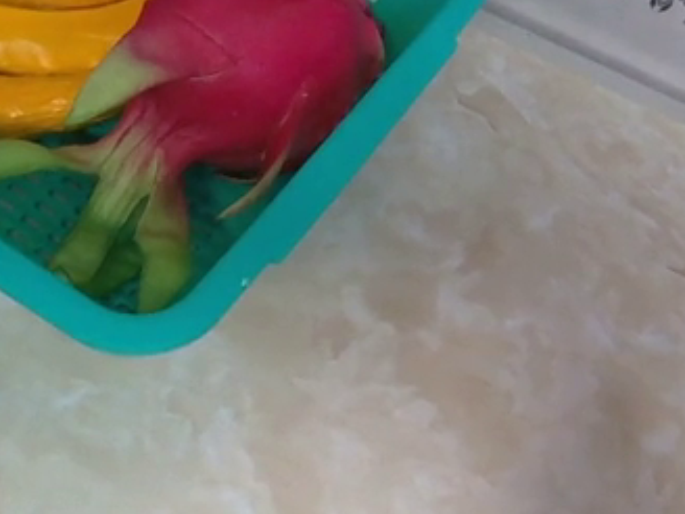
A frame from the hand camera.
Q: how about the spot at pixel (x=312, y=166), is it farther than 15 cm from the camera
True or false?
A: true
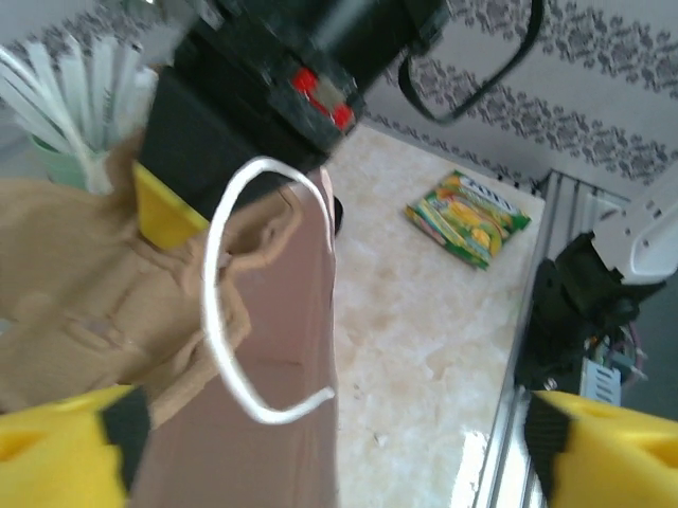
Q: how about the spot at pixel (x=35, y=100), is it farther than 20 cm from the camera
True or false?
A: true
